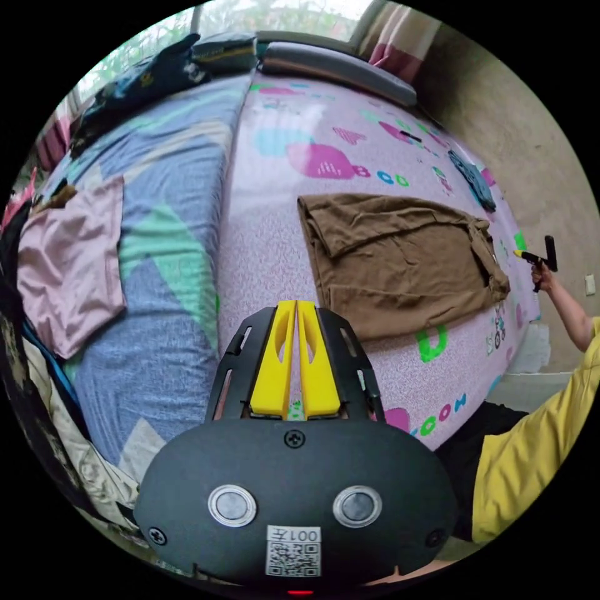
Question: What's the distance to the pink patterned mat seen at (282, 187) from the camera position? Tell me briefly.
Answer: I'd estimate 29.4 centimeters.

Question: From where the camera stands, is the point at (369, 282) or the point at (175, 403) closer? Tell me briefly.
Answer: I'd say the point at (175, 403).

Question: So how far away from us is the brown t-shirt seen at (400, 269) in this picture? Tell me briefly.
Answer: I'd say 30.7 centimeters.

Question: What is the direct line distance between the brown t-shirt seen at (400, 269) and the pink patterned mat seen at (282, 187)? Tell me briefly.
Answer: I get 28.0 centimeters.

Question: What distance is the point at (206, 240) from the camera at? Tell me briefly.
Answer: Approximately 19.7 centimeters.

